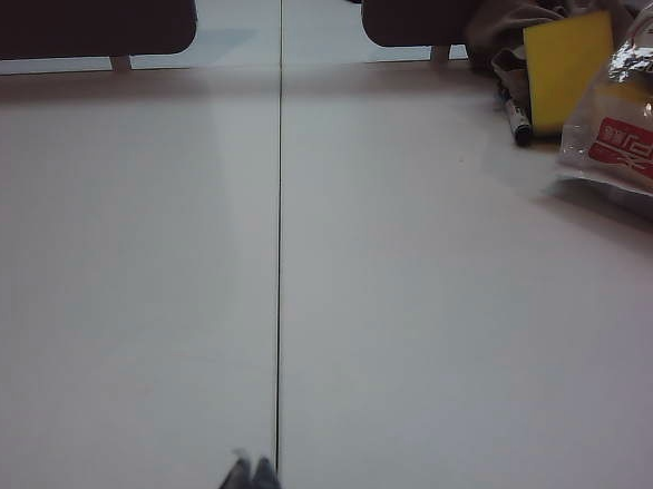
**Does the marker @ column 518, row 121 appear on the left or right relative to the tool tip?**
right

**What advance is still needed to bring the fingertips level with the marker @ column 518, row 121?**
40.0 cm

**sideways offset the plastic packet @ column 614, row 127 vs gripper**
21.4 cm to the right

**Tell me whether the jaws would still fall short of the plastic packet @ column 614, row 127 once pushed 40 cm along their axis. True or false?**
false

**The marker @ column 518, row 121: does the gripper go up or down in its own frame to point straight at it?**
down

